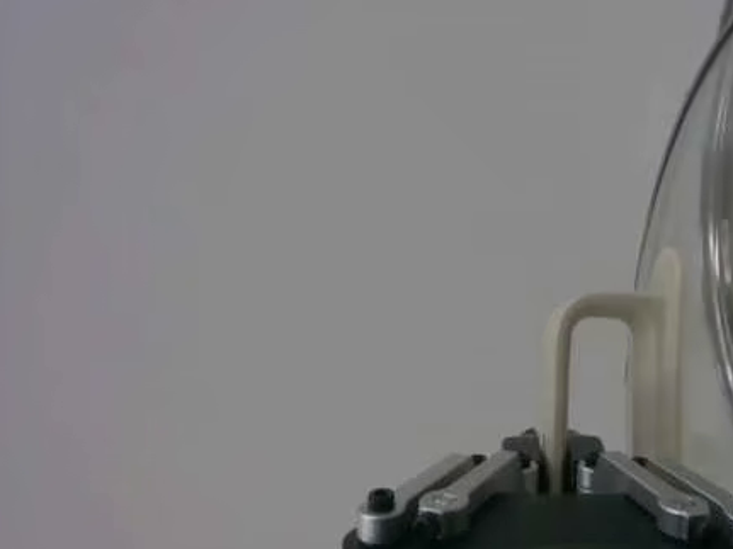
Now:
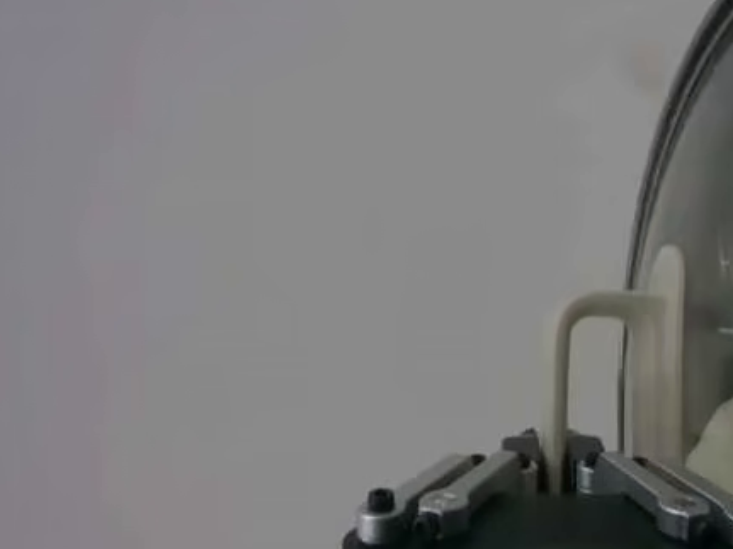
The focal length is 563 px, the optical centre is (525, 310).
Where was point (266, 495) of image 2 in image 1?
[356, 387]
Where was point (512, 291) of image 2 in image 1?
[584, 194]
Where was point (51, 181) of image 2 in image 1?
[153, 103]
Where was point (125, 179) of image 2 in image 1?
[217, 99]
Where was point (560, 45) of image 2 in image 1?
out of view
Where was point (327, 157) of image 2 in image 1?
[403, 71]
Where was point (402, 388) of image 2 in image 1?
[480, 287]
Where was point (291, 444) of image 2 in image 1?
[378, 340]
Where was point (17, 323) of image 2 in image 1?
[129, 233]
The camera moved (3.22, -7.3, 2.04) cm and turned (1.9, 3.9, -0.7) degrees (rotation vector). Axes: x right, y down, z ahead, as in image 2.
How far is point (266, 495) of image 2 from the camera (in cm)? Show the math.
Same point in image 1: (356, 387)
Lens distortion: small
Corrected for the turn = (356, 387) rotated by (-1.9, -3.9, 0.7) degrees = (311, 406)
Parallax in y = 406 - 495 = -89 px
Pixels from centre = 406 - 310 = 96 px
Depth = (focal length · move down - pixels from centre · move ahead) / parallax = (563 · (-7.3) - 96 · 2.04) / (-89) = (-4109.9 - 195.84) / (-89) = -4305.74 / (-89) = 48.4 cm
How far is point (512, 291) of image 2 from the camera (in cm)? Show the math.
Same point in image 1: (584, 194)
Lens distortion: small
Corrected for the turn = (584, 194) rotated by (-1.9, -3.9, 0.7) degrees = (547, 214)
Parallax in y = 214 - 291 = -77 px
Pixels from centre = 214 - 310 = -96 px
Depth = (focal length · move down - pixels from centre · move ahead) / parallax = (563 · (-7.3) - (-96) · 2.04) / (-77) = (-4109.9 - (-195.84)) / (-77) = -3914.06 / (-77) = 50.8 cm
